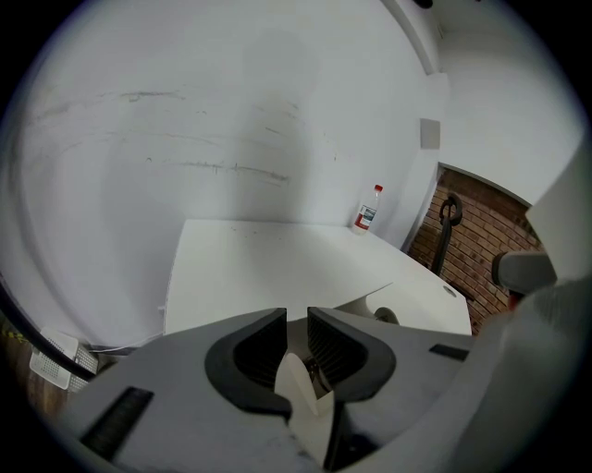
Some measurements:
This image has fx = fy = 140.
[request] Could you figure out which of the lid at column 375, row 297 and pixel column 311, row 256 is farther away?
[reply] pixel column 311, row 256
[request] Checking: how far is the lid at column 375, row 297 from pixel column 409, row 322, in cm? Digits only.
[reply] 8.9
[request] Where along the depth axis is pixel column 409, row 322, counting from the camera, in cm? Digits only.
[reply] 20.3
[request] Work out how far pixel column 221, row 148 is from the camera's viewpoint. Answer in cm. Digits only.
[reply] 28.1
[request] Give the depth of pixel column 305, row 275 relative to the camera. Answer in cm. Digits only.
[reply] 26.3
